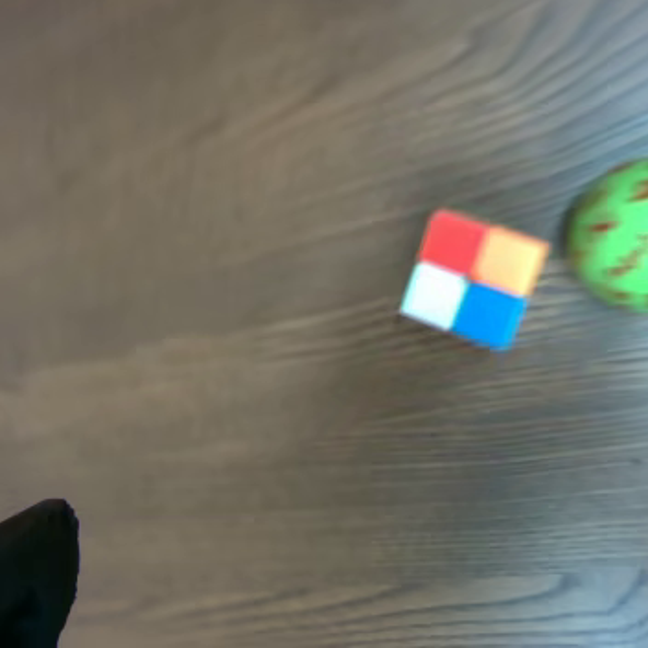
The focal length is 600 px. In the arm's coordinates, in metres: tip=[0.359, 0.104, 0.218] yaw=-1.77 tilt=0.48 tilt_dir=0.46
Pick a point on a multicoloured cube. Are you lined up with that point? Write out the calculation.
Multicoloured cube: at (479, 260)
Where the gripper would land: (504, 349)
Offset right in the picture ≈ -0.007 m
Offset up in the picture ≈ 0.045 m
Picture right, in the arm's axes = (cos(yaw), sin(yaw)) = (cos(-1.77), sin(-1.77)) = (-0.198, -0.980)
Picture up, in the arm's axes = (-sin(yaw), cos(yaw)) = (0.980, -0.198)
Move = offset right × picture right + offset up × picture up = -0.007 × (-0.198, -0.980) + 0.045 × (0.980, -0.198) = (0.045, -0.002) m
New position = tip + move = (0.359, 0.104) + (0.045, -0.002) = (0.404, 0.102) m
Distance to move = √(0.045² + (-0.002)²) = 0.045 m
Lined up (within 0.02 m)? 0.045 ≥ 0.02, so no
